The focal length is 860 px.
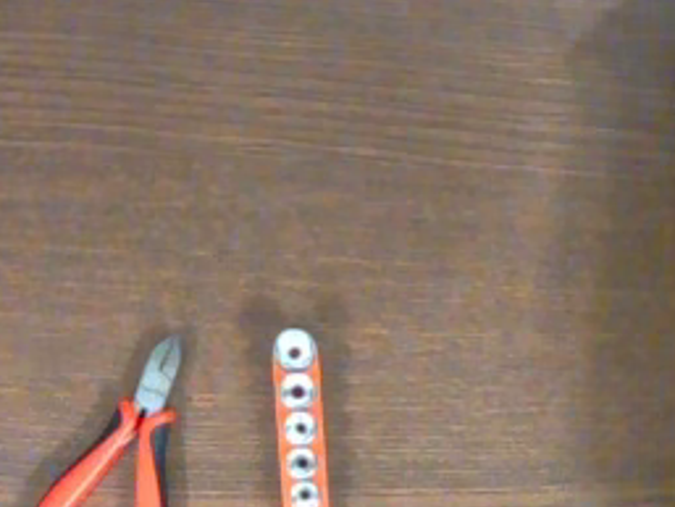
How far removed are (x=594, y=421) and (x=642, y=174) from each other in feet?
0.370

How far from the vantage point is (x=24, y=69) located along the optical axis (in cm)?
38.5

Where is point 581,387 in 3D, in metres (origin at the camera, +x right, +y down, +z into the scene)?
(0.102, 0.056, 0.346)

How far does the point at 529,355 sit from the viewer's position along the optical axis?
13.77 inches

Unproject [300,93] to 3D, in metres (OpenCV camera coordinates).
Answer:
(-0.015, -0.070, 0.382)

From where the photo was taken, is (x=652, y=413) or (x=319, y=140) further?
(x=319, y=140)

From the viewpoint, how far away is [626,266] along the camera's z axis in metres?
0.361

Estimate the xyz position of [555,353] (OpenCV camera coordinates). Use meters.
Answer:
(0.092, 0.042, 0.350)

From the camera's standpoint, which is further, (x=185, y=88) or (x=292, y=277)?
(x=185, y=88)

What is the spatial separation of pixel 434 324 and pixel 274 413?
7.5cm

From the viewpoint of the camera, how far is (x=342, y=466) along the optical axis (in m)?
0.338

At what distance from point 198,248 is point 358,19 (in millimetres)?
127

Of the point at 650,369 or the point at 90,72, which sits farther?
the point at 90,72

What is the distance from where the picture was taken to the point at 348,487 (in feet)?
1.101

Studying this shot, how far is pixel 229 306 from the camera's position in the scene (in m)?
0.356

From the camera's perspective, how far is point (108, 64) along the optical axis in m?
0.386

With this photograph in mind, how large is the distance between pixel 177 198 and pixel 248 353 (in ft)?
0.240

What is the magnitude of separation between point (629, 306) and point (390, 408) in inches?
4.39

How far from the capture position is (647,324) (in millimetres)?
354

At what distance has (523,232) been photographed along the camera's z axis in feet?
1.197

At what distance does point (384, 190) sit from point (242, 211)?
0.061 m
